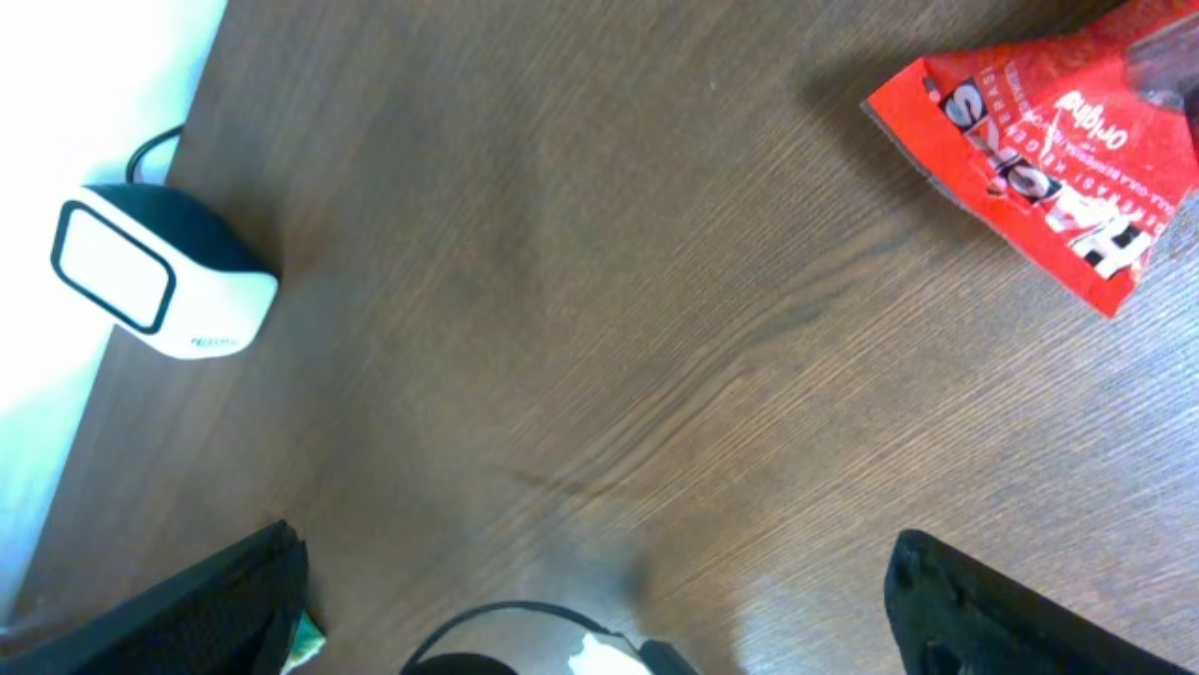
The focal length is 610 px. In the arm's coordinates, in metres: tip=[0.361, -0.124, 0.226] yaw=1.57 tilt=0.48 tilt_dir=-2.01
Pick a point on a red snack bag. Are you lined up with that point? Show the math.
Red snack bag: at (1042, 124)
Spot straight below the gripper: (797, 308)
Offset right in the picture: about 0.082 m
Offset up in the picture: about 0.079 m
Picture right, in the arm's axes = (cos(yaw), sin(yaw)) = (cos(1.57), sin(1.57)) = (0.001, 1.000)
Picture up, in the arm's axes = (-sin(yaw), cos(yaw)) = (-1.000, 0.001)
Move = offset right * picture right + offset up * picture up = 0.082 * (0.001, 1.000) + 0.079 * (-1.000, 0.001) = (-0.079, 0.082) m
Goal = tip + move = (0.361, -0.124) + (-0.079, 0.082) = (0.282, -0.042) m
Length of the move = sqrt((-0.079)^2 + 0.082^2) = 0.114 m
Lined up (within 0.02 m)? 0.114 >= 0.02, so no
